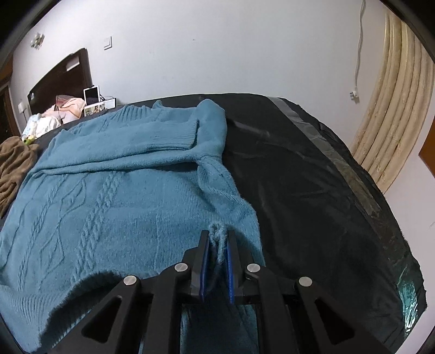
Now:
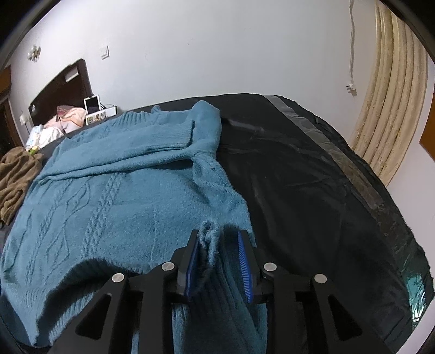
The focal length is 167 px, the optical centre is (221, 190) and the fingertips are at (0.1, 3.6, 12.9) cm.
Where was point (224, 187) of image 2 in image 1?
[232, 195]
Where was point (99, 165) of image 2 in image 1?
[97, 162]
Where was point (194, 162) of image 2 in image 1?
[200, 165]
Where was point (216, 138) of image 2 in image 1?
[222, 140]
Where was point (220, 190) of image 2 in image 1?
[229, 198]
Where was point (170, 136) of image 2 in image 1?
[173, 135]
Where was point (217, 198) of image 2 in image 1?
[225, 206]
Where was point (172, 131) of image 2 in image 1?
[176, 130]
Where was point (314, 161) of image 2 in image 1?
[319, 171]
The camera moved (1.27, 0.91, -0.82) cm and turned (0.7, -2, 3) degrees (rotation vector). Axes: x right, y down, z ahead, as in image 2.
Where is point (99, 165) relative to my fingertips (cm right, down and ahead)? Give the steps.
Match in image 1: (97, 162)
Lens distortion: too large to triangulate
Depth ~ 21.3 cm
Right of the camera ~ -19.5 cm
Down from the camera ~ -4.0 cm
From the fingertips = (right, down, depth) - fingertips = (-19.5, -4.0, 21.3) - (0.1, 3.6, 12.9) = (-19.6, -7.6, 8.4) cm
Between the fingers? no
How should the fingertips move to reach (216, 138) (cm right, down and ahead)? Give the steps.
Match in image 1: (222, 140)
Lens distortion: small
With the camera's turn undone = (222, 140) rotated by (-0.7, 2, -3) degrees = (225, 142)
Disparity in x = 225 - 216 = 9 px, too small to triangulate
Depth ~ 23.6 cm
Right of the camera ~ -0.8 cm
Down from the camera ~ -7.7 cm
From the fingertips = (right, down, depth) - fingertips = (-0.8, -7.7, 23.6) - (0.1, 3.6, 12.9) = (-0.9, -11.3, 10.7) cm
Between the fingers? no
